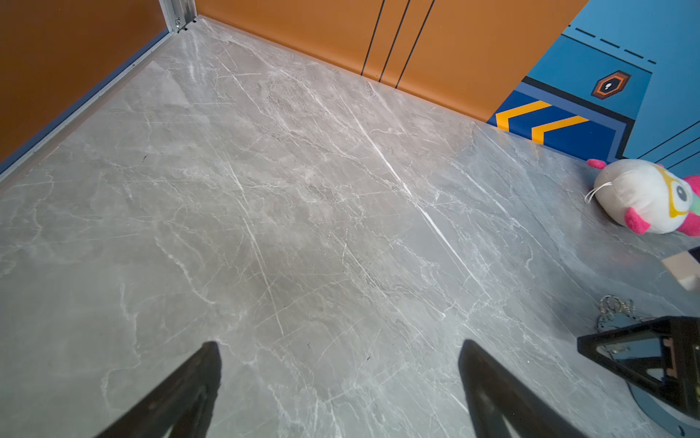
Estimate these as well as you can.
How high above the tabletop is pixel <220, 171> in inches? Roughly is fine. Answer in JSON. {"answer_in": 0}
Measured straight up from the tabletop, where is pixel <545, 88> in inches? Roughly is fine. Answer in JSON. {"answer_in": 3}
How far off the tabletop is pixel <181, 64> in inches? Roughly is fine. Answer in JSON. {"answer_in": 0}
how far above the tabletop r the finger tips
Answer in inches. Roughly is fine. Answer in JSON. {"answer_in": 6}
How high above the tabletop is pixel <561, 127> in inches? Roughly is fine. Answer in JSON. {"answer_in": 1}
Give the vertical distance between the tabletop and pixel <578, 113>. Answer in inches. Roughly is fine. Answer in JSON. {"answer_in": 2}
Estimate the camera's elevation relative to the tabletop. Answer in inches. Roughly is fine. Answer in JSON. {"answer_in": 10}
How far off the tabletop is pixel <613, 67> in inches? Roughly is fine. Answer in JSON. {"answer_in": 5}
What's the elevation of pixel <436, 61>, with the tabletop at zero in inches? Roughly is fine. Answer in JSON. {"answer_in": 2}
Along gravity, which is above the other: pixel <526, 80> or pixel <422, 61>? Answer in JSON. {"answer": "pixel <526, 80>"}
